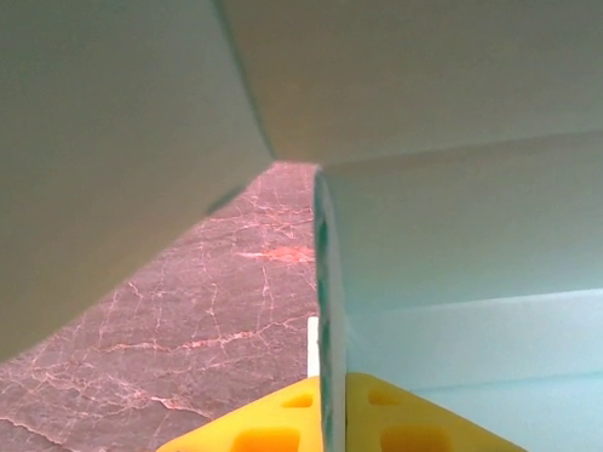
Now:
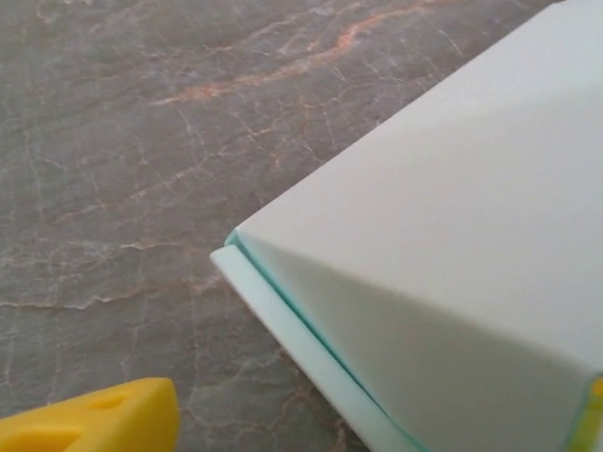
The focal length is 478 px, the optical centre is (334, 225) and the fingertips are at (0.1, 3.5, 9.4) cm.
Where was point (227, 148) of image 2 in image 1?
[292, 320]
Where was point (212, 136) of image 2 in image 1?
[283, 303]
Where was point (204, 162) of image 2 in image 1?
[265, 330]
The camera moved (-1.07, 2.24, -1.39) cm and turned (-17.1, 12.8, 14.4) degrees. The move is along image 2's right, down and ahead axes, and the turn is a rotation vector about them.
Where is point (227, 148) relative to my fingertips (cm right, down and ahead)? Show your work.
Same point in image 1: (292, 320)
Lens distortion: small
Corrected for the turn = (292, 320) rotated by (17.1, -12.8, -14.4) degrees = (190, 199)
Shift in y = 199 - 148 = 51 px
Pixels from centre = 199 - 225 = -26 px
Depth = (focal length * move down - pixels from centre * move ahead) / shift = (478 * 2.24 - (-26) * (-1.39)) / 51 = (1070.72 - 36.14) / 51 = 1034.58 / 51 = 20.3 cm
Right of the camera = (x - centre x) * depth / focal length = (227 - 334) * 20.3 / 478 = -4.5 cm
Down from the camera = (y - centre y) * depth / focal length = (148 - 225) * 20.3 / 478 = -3.3 cm
Offset = (right, down, depth) - fingertips = (-4.5, -3.3, 20.3) - (0.1, 3.5, 9.4) = (-4.6, -6.8, 10.9) cm
Between the fingers? no
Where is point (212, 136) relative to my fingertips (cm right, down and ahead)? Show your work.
Same point in image 1: (283, 303)
Lens distortion: small
Corrected for the turn = (283, 303) rotated by (17.1, -12.8, -14.4) degrees = (176, 185)
Shift in y = 185 - 136 = 49 px
Pixels from centre = 185 - 225 = -40 px
Depth = (focal length * move down - pixels from centre * move ahead) / shift = (478 * 2.24 - (-40) * (-1.39)) / 49 = (1070.72 - 55.6) / 49 = 1015.12 / 49 = 20.7 cm
Right of the camera = (x - centre x) * depth / focal length = (212 - 334) * 20.7 / 478 = -5.3 cm
Down from the camera = (y - centre y) * depth / focal length = (136 - 225) * 20.7 / 478 = -3.9 cm
Offset = (right, down, depth) - fingertips = (-5.3, -3.9, 20.7) - (0.1, 3.5, 9.4) = (-5.4, -7.4, 11.3) cm
Between the fingers? no
